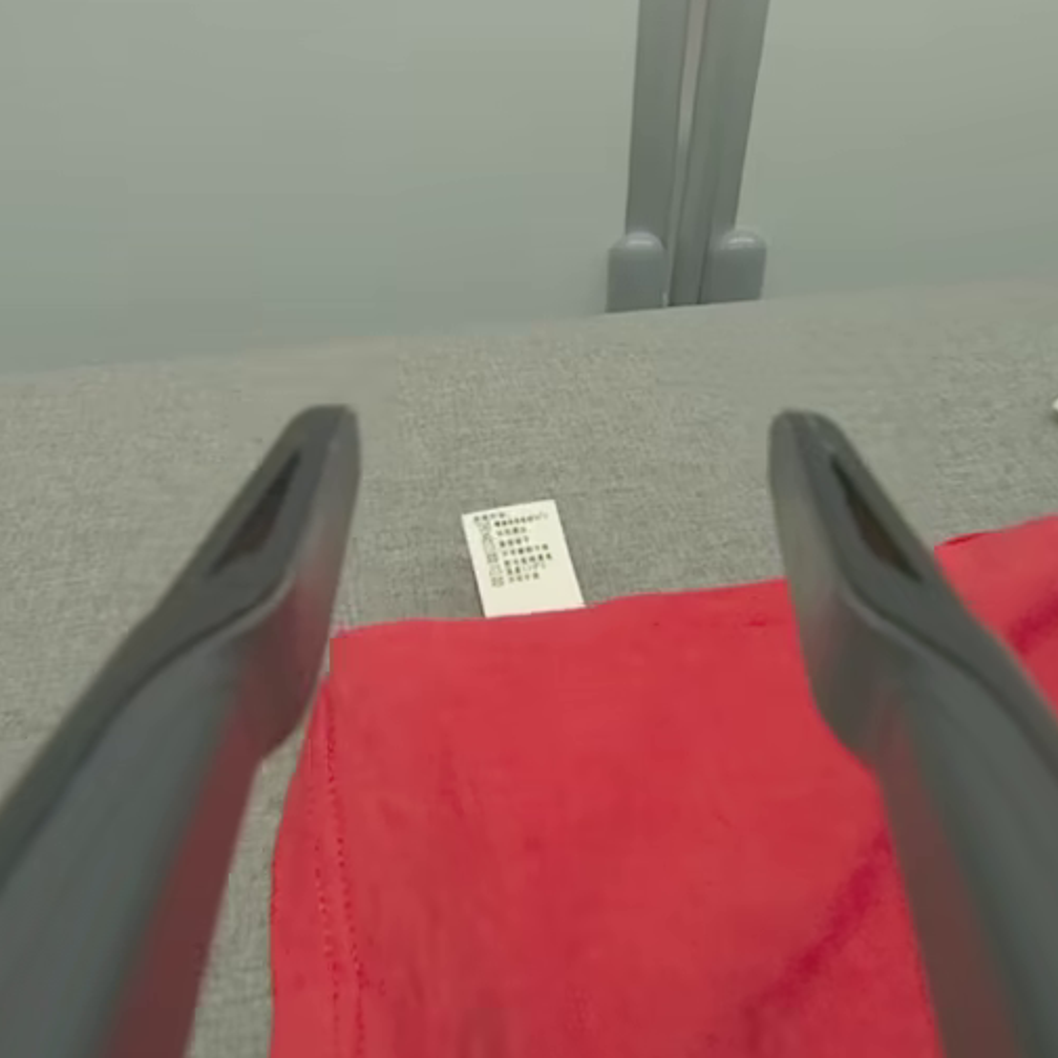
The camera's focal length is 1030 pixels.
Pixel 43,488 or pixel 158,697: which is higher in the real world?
pixel 158,697
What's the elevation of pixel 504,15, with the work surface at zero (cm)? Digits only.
2.7
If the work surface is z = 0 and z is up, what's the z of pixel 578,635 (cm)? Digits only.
1.7
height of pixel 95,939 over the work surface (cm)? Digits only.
14.7
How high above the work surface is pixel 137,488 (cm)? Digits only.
0.0
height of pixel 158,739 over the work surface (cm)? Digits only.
14.7
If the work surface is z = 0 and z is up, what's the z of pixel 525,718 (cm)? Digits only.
1.7
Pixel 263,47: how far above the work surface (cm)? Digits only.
2.1
